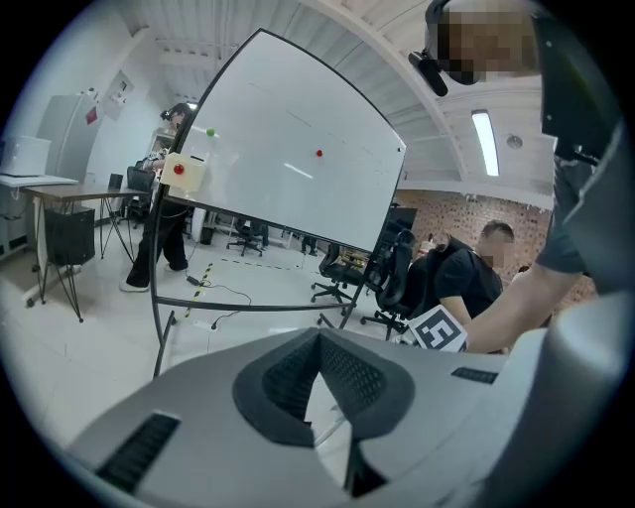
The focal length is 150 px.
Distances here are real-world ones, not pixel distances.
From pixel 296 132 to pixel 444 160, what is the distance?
12.883ft

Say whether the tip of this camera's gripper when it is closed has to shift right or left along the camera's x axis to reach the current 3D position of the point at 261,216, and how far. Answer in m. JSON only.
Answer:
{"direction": "left", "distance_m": 0.272}

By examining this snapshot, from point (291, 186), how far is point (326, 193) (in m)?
0.20

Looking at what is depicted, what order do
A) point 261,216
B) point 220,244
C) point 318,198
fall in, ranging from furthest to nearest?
point 220,244
point 318,198
point 261,216

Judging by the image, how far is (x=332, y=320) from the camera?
1.74 metres

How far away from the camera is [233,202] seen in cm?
54.6

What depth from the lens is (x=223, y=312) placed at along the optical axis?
1.21 m

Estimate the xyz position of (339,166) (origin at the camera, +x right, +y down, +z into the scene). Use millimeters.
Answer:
(101, -455, 768)

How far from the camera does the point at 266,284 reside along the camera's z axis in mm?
2060

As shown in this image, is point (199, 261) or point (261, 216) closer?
point (261, 216)

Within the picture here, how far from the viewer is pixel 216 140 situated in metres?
0.43

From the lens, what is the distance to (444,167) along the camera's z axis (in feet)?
9.37

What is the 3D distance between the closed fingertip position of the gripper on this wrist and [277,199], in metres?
0.63

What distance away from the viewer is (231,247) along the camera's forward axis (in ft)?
9.71

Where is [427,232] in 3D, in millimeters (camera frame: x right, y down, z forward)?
(2588, -384, 3239)

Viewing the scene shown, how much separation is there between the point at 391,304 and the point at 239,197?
5.368 ft

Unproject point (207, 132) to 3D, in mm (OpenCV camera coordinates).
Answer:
(-431, -441, 402)

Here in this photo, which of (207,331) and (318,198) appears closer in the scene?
(318,198)

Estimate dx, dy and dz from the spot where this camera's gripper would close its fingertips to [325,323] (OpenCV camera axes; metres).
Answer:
(0.043, 0.819, 1.512)

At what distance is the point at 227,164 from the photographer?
0.49m

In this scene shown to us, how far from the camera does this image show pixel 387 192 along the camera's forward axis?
3.486ft

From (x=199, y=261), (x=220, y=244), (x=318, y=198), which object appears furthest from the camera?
(x=220, y=244)

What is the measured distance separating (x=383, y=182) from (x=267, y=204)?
844 millimetres

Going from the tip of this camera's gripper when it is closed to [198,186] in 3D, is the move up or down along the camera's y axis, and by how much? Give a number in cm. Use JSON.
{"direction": "up", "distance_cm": 28.4}

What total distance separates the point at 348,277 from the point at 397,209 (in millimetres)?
2155

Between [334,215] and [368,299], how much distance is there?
241.7cm

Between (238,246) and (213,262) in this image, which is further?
(238,246)
